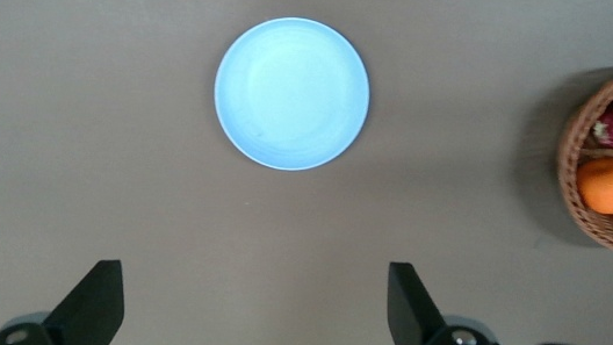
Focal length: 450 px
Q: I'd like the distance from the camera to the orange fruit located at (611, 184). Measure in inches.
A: 21.1 inches from the camera.
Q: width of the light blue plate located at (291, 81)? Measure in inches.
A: Roughly 7.8 inches.
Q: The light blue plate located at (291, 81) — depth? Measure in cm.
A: 59.9 centimetres, roughly.
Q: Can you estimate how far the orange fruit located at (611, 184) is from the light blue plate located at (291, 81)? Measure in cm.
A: About 40.8 centimetres.
